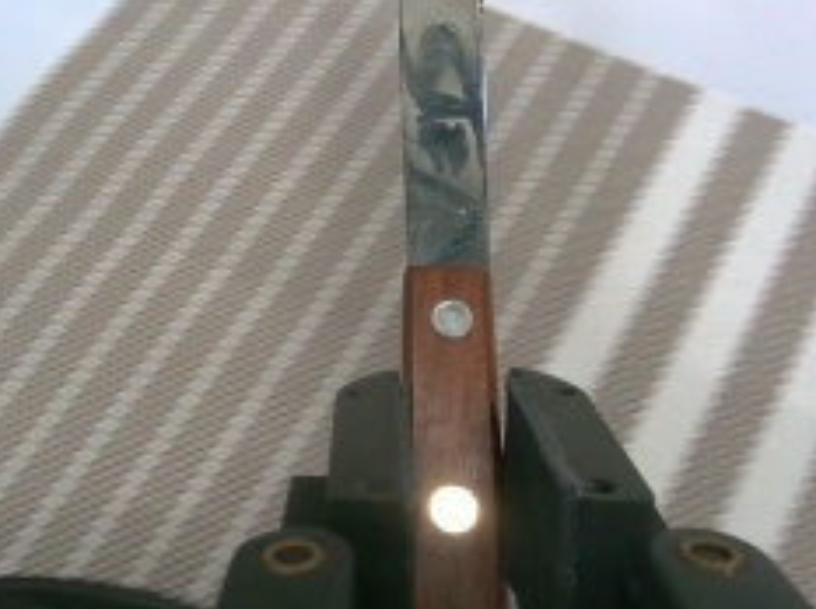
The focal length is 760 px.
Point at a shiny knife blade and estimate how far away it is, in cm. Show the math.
Pixel: (425, 54)
Edges: (405, 120), (486, 117)
Apparent span = sqrt((486 - 405)^2 + (120 - 117)^2) = 81 px
Physical span: about 1.2 cm
Depth = focal length * physical span / apparent span = 760 * 1.2 / 81 = 11.3 cm
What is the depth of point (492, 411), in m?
0.100
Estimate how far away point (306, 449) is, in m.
0.160
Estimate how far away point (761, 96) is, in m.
0.183
